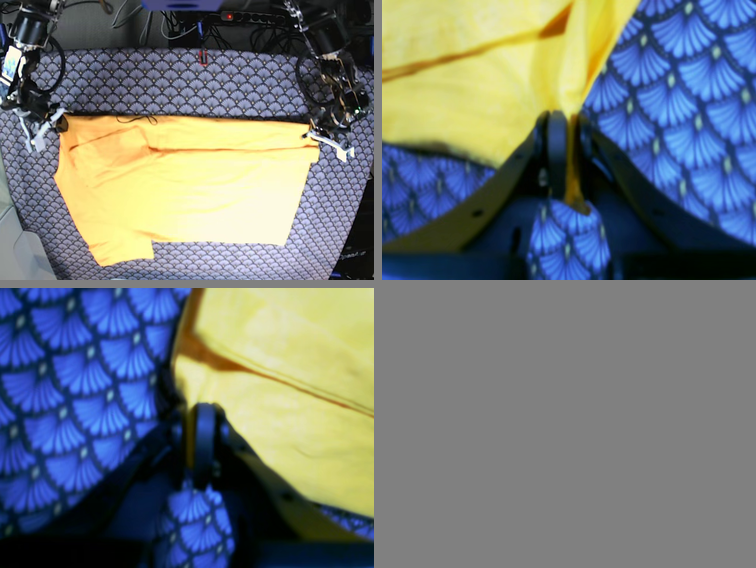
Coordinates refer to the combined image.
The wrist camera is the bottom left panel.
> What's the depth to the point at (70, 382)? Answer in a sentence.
Along the camera's viewing axis, the point at (70, 382) is 0.125m out.
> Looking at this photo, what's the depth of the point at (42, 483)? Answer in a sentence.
The point at (42, 483) is at a depth of 0.128m.
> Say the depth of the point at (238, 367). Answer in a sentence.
The camera sees the point at (238, 367) at a depth of 0.135m.
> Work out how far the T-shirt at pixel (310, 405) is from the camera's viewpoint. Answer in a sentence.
The depth at the T-shirt at pixel (310, 405) is 0.147m.
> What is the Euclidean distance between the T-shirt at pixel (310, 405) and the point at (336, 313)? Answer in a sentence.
The distance separating the T-shirt at pixel (310, 405) and the point at (336, 313) is roughly 0.067m.
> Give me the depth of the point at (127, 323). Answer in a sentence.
The picture puts the point at (127, 323) at a depth of 0.128m.
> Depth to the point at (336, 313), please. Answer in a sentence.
Seen from the camera, the point at (336, 313) lies at a depth of 0.146m.
